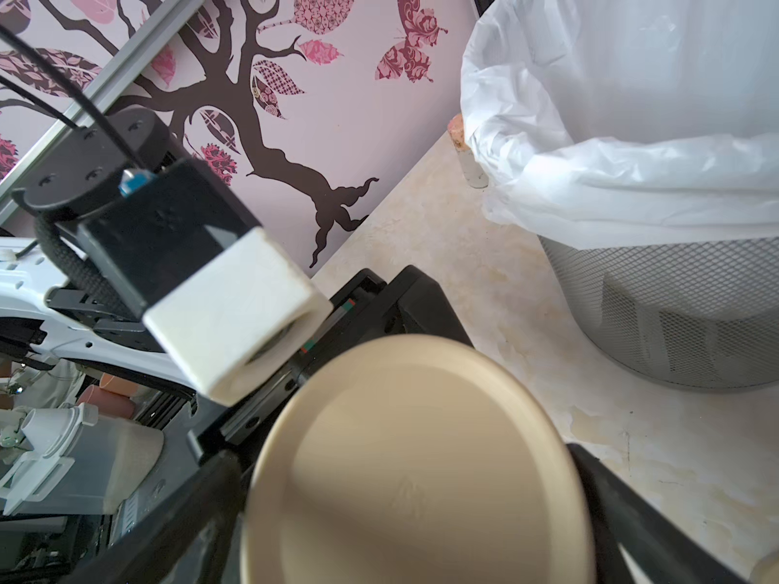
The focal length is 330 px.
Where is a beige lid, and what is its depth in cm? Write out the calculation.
Position in the image: (445, 473)
Endpoints: (258, 459), (570, 459)
Size in the image = 570 - 258 = 312 px
Real size ≈ 7.8 cm
Distance = focal length * real size / size in the image = 330 * 7.8 / 312 = 8.2 cm
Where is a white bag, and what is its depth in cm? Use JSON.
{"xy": [672, 120], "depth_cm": 27.8}
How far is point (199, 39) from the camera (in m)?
0.513
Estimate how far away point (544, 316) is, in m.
0.410
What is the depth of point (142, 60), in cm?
46.2
